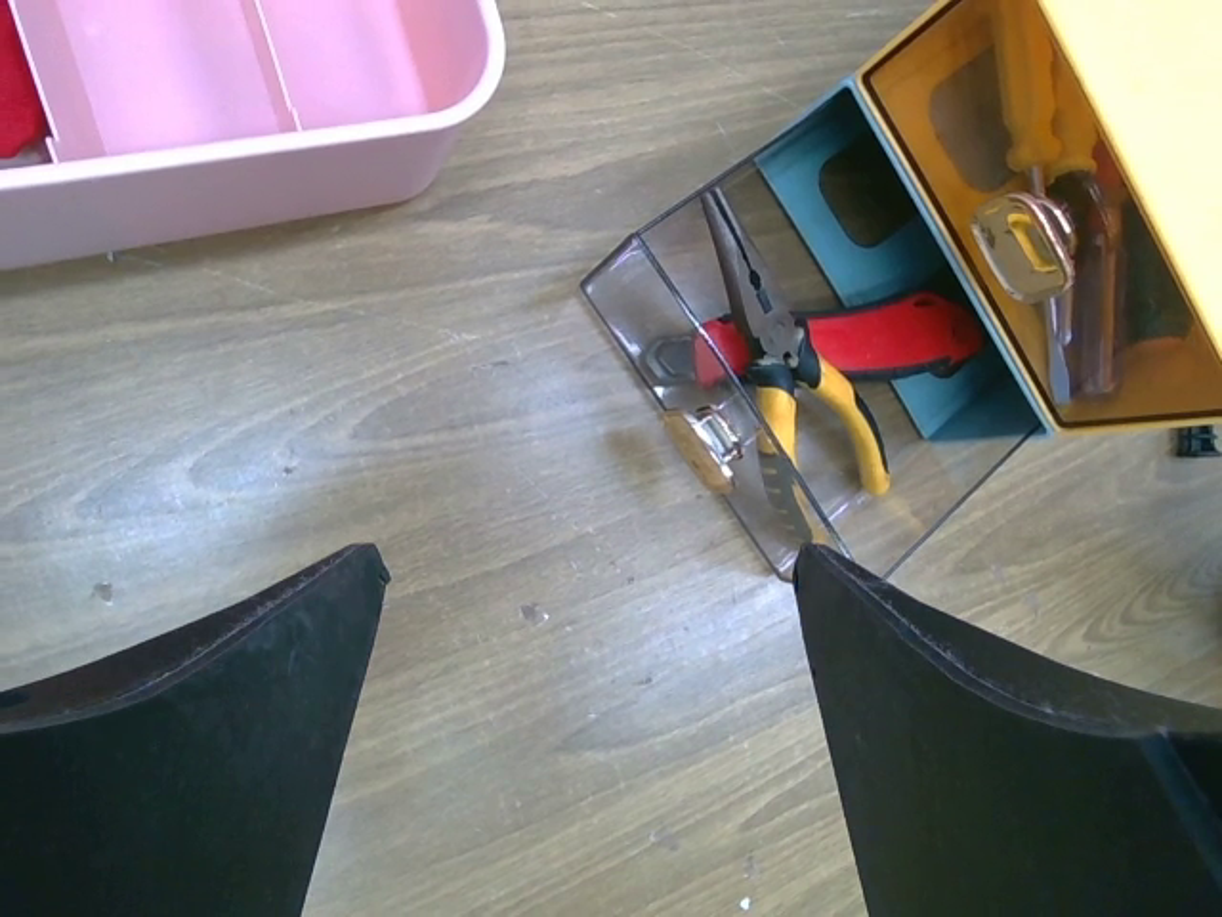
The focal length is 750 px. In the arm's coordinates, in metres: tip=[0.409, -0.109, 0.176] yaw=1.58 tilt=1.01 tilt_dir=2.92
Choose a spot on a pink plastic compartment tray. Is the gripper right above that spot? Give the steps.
Pink plastic compartment tray: pixel (218, 115)
Going straight down, the gripper lands at: (467, 549)
Offset right in the picture ≈ -0.094 m
Offset up in the picture ≈ 0.157 m
Picture right, in the arm's axes = (cos(yaw), sin(yaw)) = (cos(1.58), sin(1.58)) = (-0.009, 1.000)
Picture up, in the arm's axes = (-sin(yaw), cos(yaw)) = (-1.000, -0.009)
Move = offset right * picture right + offset up * picture up = -0.094 * (-0.009, 1.000) + 0.157 * (-1.000, -0.009) = (-0.156, -0.095) m
Goal = tip + move = (0.409, -0.109) + (-0.156, -0.095) = (0.253, -0.204) m
Distance to move = sqrt((-0.156)^2 + (-0.095)^2) = 0.183 m
Lined up (within 0.02 m)? 0.183 >= 0.02, so no
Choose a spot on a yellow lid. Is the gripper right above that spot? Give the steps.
Yellow lid: pixel (1148, 58)
Going straight down, the gripper lands at: (467, 549)
Offset right in the picture ≈ 0.180 m
Offset up in the picture ≈ 0.148 m
Picture right, in the arm's axes = (cos(yaw), sin(yaw)) = (cos(1.58), sin(1.58)) = (-0.009, 1.000)
Picture up, in the arm's axes = (-sin(yaw), cos(yaw)) = (-1.000, -0.009)
Move = offset right * picture right + offset up * picture up = 0.180 * (-0.009, 1.000) + 0.148 * (-1.000, -0.009) = (-0.150, 0.179) m
Goal = tip + move = (0.409, -0.109) + (-0.150, 0.179) = (0.259, 0.070) m
Distance to move = sqrt((-0.150)^2 + 0.179^2) = 0.234 m
Lined up (within 0.02 m)? 0.234 >= 0.02, so no
